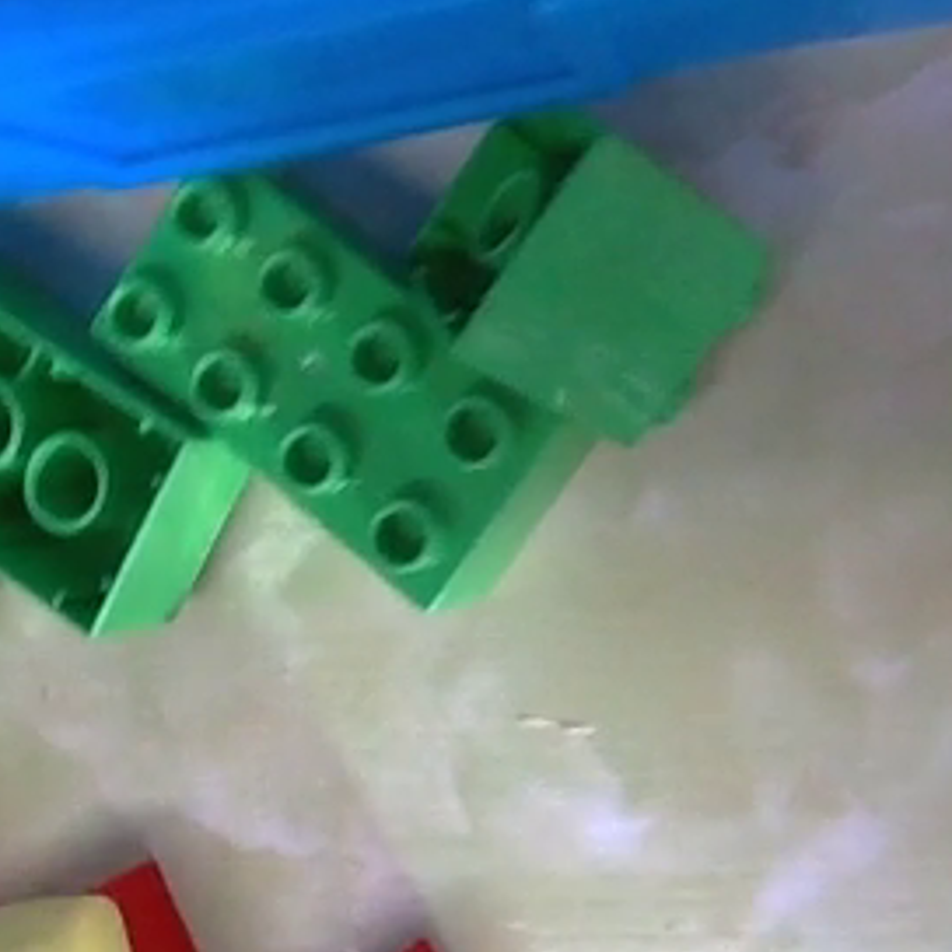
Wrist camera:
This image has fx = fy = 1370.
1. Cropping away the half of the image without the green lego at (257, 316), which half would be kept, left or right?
Left.
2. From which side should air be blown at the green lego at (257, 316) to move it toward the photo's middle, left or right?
Left.
